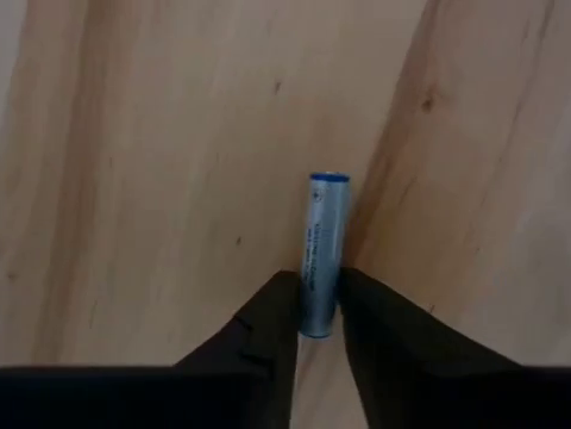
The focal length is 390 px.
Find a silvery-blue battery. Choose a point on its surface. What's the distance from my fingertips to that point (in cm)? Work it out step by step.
Where the fingertips would meet: pixel (316, 285), depth ≈ 11.0 cm
Silvery-blue battery: pixel (330, 184), depth ≈ 9.2 cm
Forward = object depth − fingertip depth = 9.2 − 11.0 = -1.8 cm
Right of the fingertips ≈ 0.2 cm
Down from the fingertips ≈ -2.7 cm
Straight-line distance = √(forward² + right² + down²) = √((-1.8)² + 0.2² + (-2.7)²) = 3.3 cm
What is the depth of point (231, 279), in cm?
10.3
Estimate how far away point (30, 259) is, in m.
0.10
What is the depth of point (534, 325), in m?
0.11
